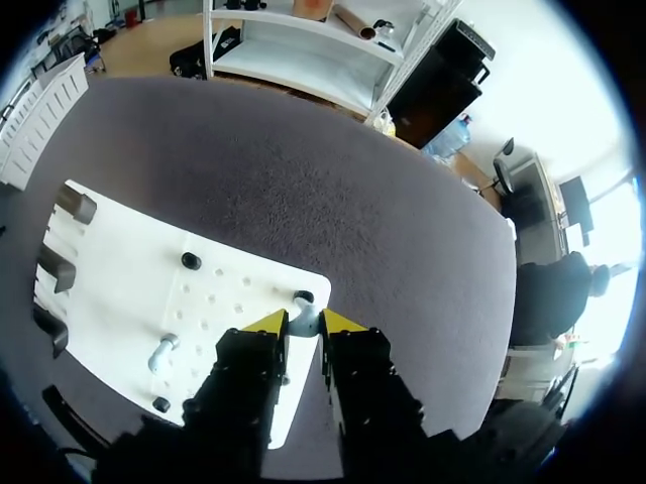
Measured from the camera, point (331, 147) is 20 cm away.
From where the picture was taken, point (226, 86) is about 19 cm away.
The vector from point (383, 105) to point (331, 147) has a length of 113 cm.
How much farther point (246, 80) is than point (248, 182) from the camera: 92 cm.
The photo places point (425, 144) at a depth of 129 cm.
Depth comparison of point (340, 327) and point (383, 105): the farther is point (383, 105).
